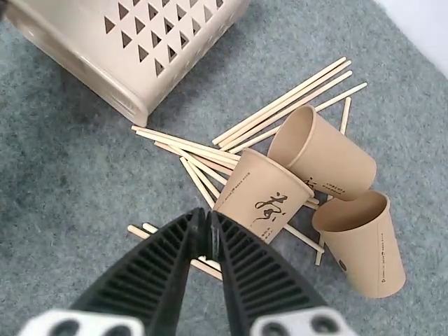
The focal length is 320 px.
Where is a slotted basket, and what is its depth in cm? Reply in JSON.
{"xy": [129, 49], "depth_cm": 23.3}
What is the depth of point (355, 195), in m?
0.30
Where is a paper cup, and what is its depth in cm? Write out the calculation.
Pixel: (262, 196)
Opposite edges: (230, 177), (293, 216)
Span in the image = √((293 − 230)² + (216 − 177)²) = 74 px
Actual span ≈ 5.8 cm
Distance = focal length × actual span / span in the image = 320 × 5.8 / 74 = 25.1 cm
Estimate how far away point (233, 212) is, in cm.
25.0
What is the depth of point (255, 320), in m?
0.08
